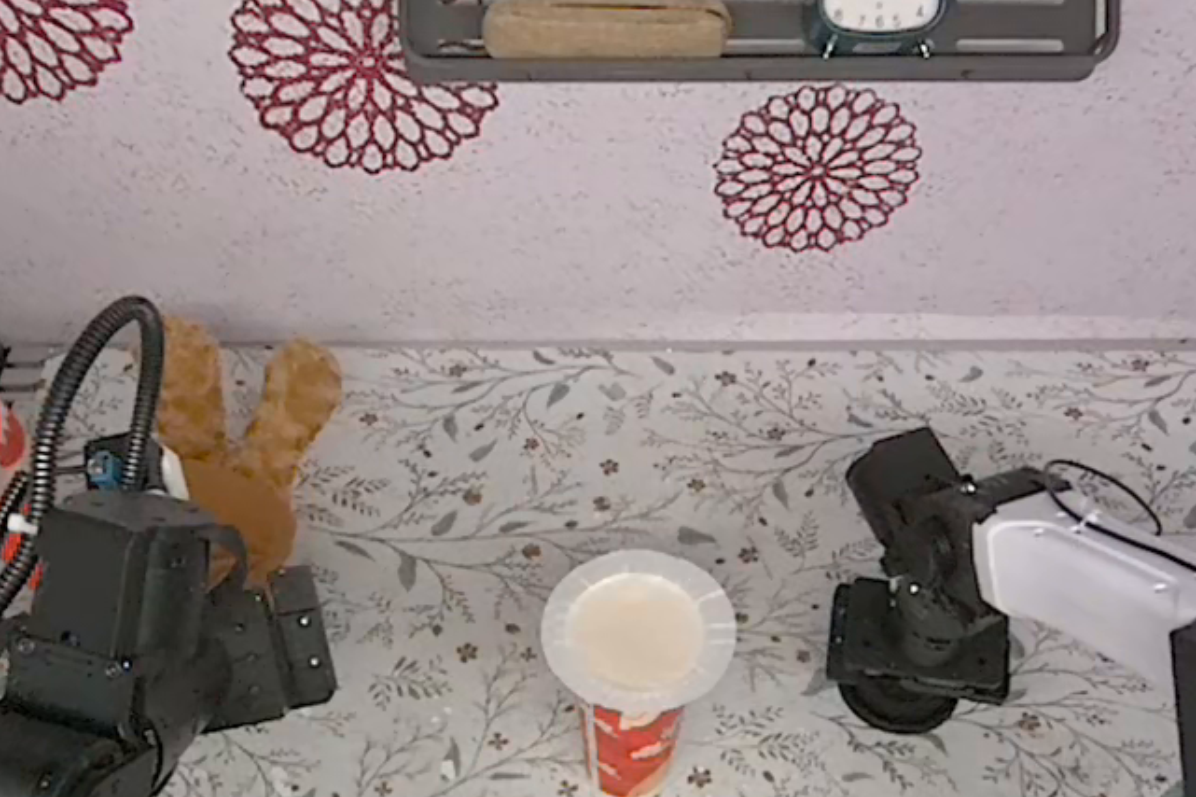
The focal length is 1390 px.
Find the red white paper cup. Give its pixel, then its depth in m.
(633, 756), 0.899 m
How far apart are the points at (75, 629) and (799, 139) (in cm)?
78.2
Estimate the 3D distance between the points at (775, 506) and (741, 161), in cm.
28.6
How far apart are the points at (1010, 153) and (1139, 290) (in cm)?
20.2
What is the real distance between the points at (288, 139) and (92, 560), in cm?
66.3
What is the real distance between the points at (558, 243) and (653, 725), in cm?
49.9
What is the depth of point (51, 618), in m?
0.53
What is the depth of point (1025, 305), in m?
1.26
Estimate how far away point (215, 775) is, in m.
0.98
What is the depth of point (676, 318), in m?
1.27
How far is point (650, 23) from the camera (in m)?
0.90
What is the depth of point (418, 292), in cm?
124.0
